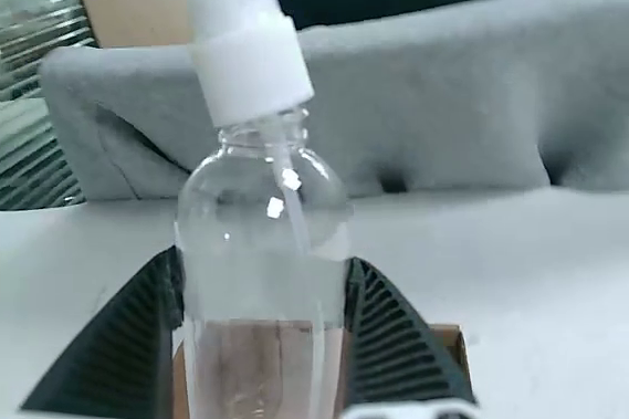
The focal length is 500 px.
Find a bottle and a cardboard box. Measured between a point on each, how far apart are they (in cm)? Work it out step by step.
Bottle: at (264, 210), depth ≈ 11.7 cm
Cardboard box: at (158, 16), depth ≈ 107.1 cm
Gap across the image ≈ 48.6 cm
Depth gap = 107.1 - 11.7 = 95.4 cm
Distance = √(gap across the image² + depth gap²) = √(48.6² + 95.4²) = 107.1 cm
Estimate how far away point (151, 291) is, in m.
0.115
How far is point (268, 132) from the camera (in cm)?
11.3
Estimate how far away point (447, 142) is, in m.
0.398
